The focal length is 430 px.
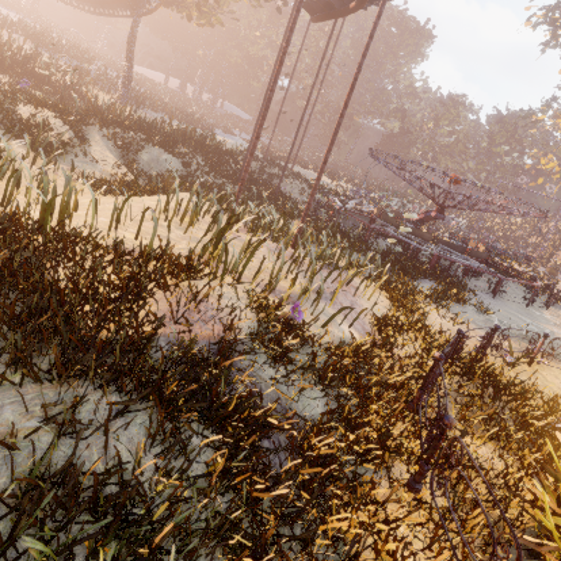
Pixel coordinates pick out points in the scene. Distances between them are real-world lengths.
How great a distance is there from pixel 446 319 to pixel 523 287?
498 inches

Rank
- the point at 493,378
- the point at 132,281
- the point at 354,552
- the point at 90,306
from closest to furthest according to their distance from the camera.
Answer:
the point at 354,552, the point at 90,306, the point at 132,281, the point at 493,378

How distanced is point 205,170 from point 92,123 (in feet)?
17.5

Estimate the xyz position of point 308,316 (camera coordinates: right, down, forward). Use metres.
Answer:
(0.56, 0.70, 8.82)

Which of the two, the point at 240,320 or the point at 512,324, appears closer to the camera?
the point at 240,320

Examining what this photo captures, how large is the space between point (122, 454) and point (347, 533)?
2759 millimetres

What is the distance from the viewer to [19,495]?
3002 mm

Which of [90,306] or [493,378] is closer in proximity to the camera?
[90,306]

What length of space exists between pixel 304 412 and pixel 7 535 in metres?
4.12

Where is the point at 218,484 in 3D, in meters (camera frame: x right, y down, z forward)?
(-0.57, 1.88, 4.15)

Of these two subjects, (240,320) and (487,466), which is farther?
(487,466)

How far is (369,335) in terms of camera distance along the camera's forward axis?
9.32 m

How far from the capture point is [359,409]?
6.90 m

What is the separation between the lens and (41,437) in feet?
12.0

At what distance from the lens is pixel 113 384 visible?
4428mm

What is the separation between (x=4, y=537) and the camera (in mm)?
2905

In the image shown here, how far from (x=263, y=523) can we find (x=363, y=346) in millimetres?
4802

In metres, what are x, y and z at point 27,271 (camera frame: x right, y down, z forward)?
(-3.23, -0.13, 5.54)

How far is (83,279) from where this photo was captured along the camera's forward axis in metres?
5.88

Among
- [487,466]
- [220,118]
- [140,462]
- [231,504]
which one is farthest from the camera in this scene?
[220,118]

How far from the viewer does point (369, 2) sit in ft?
51.5

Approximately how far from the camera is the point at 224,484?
4.34 meters

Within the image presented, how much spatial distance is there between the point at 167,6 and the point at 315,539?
3521cm
